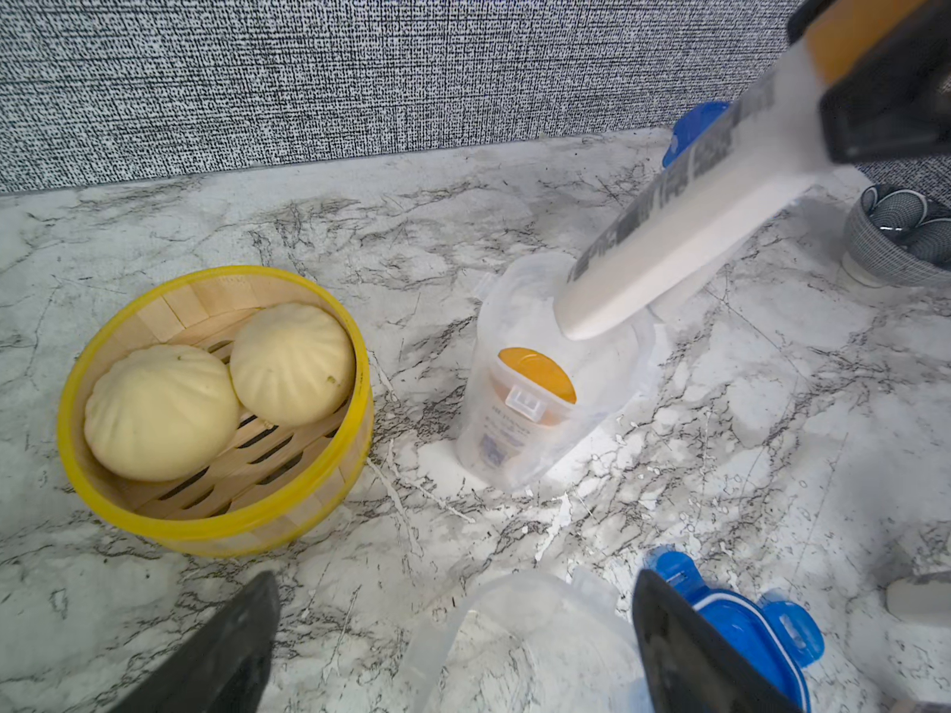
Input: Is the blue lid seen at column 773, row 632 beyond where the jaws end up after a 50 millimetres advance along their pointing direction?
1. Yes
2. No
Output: 1. Yes
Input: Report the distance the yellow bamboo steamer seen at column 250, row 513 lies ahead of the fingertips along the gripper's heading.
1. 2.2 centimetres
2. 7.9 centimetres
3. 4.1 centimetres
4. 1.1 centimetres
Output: 2. 7.9 centimetres
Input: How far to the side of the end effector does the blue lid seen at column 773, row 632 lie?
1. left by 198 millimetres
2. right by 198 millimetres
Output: 2. right by 198 millimetres
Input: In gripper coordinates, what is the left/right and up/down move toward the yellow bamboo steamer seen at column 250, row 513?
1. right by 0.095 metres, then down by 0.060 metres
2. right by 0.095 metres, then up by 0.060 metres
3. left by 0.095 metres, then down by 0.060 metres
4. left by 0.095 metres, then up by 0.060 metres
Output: 3. left by 0.095 metres, then down by 0.060 metres
